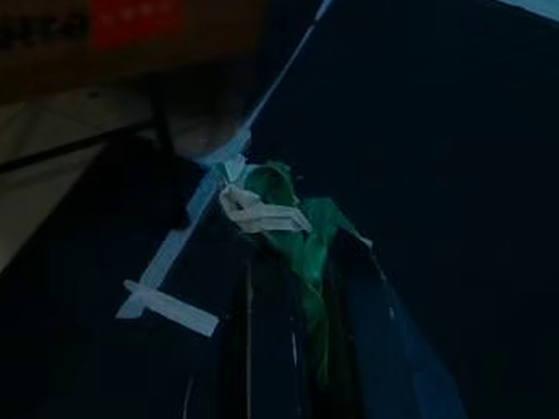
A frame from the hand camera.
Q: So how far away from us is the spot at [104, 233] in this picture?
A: 98.1 cm.
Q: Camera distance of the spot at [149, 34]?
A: 61.7 cm.
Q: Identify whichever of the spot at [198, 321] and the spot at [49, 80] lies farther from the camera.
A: The spot at [198, 321].
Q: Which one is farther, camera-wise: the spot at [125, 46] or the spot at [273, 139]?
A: The spot at [273, 139].
